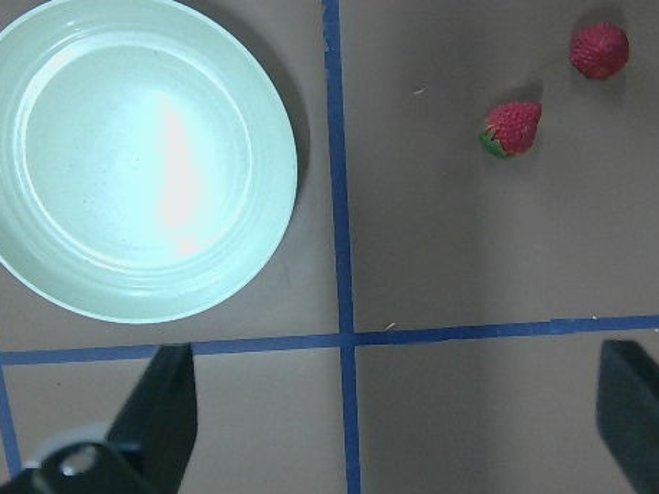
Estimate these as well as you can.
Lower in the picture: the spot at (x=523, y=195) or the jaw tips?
the jaw tips
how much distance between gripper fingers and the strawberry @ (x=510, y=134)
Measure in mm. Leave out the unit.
258
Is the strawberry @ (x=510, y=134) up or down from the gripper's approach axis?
up
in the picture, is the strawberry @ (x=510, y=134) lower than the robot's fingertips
no
